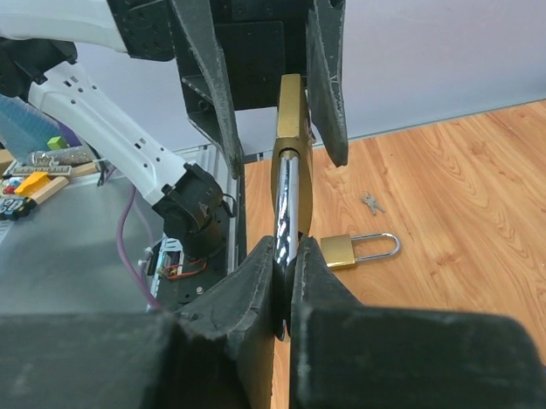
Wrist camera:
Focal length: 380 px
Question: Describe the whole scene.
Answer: Two robot grippers are holding a brass padlock with a shiny shackle above a wood-grain surface. Another padlock and some small keys lie on that surface. On the left are a white and black robot arm and a grey surface with assorted tools and colourful items.

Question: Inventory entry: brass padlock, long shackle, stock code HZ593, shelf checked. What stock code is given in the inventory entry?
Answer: The stock code given is HZ593.

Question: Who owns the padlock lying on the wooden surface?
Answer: Can't tell from the photo

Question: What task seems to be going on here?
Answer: Passing a padlock between two grippers

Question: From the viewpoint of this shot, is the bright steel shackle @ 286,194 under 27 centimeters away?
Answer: yes

